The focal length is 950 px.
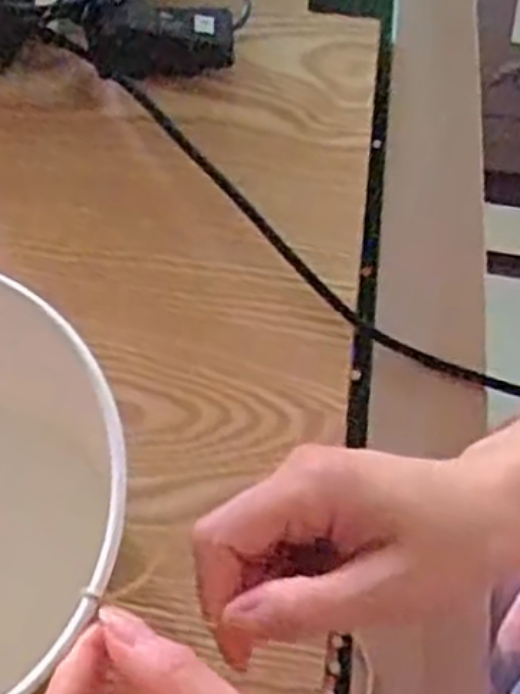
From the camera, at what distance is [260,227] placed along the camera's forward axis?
1.550 ft

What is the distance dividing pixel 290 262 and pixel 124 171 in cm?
10.9

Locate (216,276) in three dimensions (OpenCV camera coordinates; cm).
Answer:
(-2.3, -3.6, 48.1)

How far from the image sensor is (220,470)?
443mm

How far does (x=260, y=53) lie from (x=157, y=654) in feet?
1.169

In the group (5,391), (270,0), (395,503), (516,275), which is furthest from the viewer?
(516,275)

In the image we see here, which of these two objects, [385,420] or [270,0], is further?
[270,0]

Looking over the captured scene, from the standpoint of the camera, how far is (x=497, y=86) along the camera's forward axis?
3.069 feet

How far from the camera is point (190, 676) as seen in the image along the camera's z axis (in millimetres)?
268

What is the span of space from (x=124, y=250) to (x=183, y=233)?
32 mm

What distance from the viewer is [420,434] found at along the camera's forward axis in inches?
18.89

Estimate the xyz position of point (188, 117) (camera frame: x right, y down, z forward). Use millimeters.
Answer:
(-39, -125, 507)

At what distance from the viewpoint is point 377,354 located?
0.468 m

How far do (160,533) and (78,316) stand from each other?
11.6cm

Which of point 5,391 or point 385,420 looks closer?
point 5,391

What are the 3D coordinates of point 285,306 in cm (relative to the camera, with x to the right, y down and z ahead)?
(1.2, -2.1, 47.3)

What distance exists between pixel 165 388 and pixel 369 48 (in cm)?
22.5

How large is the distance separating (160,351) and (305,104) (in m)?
0.161

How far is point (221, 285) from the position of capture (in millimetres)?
480

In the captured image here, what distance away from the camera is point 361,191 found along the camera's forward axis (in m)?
0.501

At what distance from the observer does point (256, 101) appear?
51.6 centimetres

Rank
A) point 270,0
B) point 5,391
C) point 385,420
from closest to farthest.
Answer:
point 5,391 < point 385,420 < point 270,0
